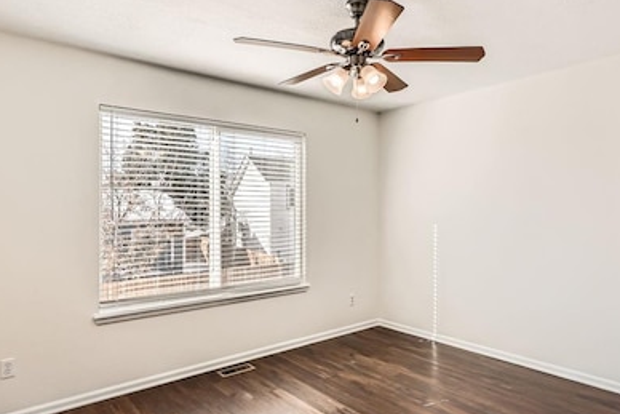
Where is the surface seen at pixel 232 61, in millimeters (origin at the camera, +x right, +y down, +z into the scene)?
(-563, -1085, 3281)

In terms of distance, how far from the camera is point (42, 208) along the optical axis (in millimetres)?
2961

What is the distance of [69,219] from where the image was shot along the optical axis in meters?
3.05

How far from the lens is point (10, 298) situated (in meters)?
2.85

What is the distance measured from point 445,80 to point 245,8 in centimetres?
194

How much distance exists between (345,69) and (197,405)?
239cm

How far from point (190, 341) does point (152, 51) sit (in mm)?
2218

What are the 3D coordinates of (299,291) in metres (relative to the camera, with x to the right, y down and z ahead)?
(-0.08, 0.82, 4.24)

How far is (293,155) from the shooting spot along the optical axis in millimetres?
4261

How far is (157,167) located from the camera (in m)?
3.45

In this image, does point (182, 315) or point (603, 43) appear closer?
point (603, 43)

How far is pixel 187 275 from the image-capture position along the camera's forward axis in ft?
11.8

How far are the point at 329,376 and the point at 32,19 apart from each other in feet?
10.2

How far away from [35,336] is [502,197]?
12.0 feet

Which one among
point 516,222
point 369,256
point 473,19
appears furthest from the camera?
point 369,256

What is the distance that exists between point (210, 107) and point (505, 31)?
232cm

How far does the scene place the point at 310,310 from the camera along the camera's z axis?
14.2 feet

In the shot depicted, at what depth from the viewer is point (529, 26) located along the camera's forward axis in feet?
8.41

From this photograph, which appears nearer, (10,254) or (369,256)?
(10,254)

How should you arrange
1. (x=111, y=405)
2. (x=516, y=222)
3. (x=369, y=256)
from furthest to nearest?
(x=369, y=256) → (x=516, y=222) → (x=111, y=405)

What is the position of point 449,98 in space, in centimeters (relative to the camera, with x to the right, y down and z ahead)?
(137, -106, 414)

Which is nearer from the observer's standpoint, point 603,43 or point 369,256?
point 603,43

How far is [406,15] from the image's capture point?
2.46m
